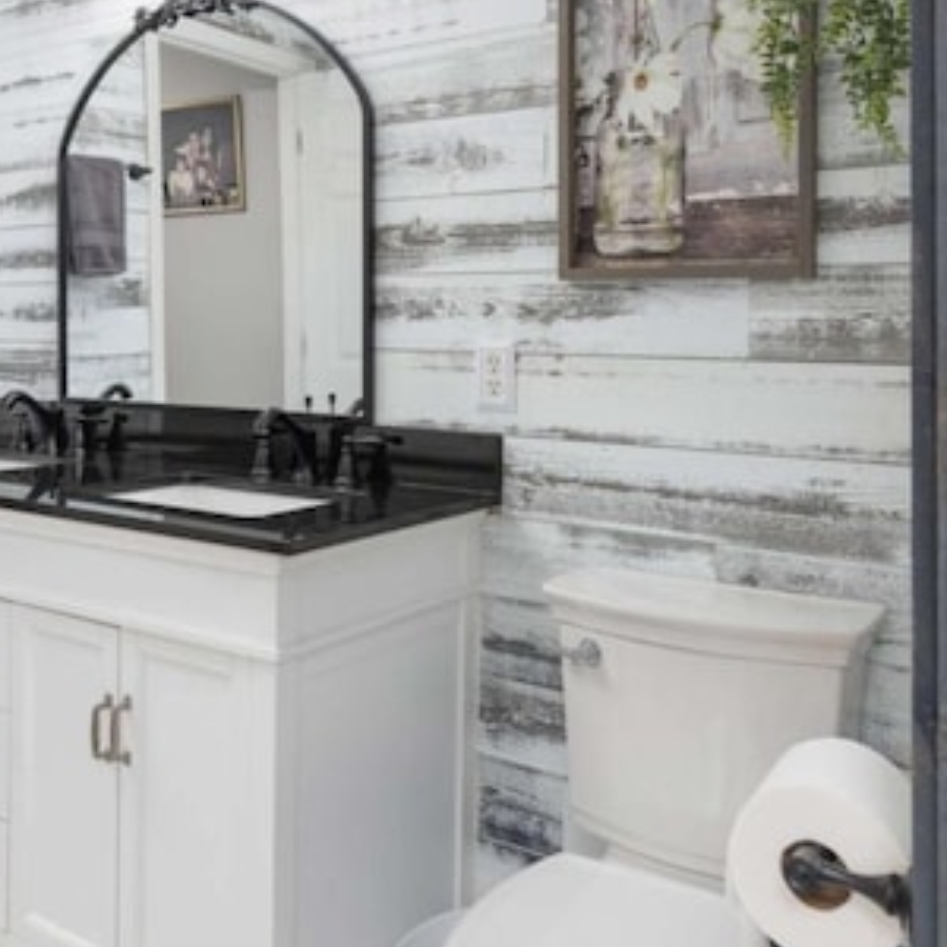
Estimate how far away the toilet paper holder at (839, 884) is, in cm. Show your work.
Endpoints: (781, 862), (911, 911)
True span ≈ 10.6 cm
Span in the image = sqrt((911 - 781)^2 + (911 - 862)^2) = 139 px
Focal length ≈ 1130 px
Depth = focal length * true span / span in the image = 1130 * 10.6 / 139 = 86.2 cm
